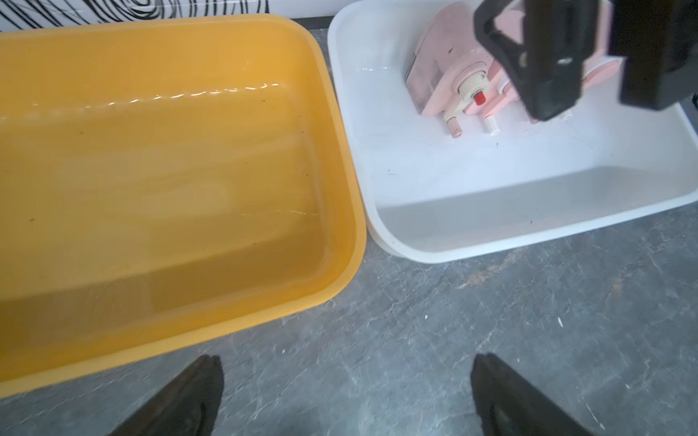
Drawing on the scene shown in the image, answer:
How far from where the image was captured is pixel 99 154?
10.14 inches

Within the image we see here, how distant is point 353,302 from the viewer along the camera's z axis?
26.1 cm

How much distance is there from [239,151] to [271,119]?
0.049 metres

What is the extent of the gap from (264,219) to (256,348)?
110 millimetres

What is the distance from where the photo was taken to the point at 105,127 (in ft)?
0.866

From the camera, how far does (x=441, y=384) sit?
0.831ft

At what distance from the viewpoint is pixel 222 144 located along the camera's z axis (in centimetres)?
27.7

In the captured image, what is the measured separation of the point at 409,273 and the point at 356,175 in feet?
0.383

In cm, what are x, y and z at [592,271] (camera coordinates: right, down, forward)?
(27.0, 5.5, 30.4)

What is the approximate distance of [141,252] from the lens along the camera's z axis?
0.796 ft

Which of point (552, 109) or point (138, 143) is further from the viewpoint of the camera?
point (138, 143)

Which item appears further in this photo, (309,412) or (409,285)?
(409,285)

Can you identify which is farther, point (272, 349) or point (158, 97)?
point (158, 97)

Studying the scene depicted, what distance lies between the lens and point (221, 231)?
257mm

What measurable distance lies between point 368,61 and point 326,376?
315mm

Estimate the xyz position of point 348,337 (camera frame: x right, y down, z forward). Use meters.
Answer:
(-0.001, 0.103, 0.252)

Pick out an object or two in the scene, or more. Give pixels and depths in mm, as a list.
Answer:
- yellow storage box (137, 169): 260 mm

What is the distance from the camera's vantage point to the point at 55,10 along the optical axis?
293mm
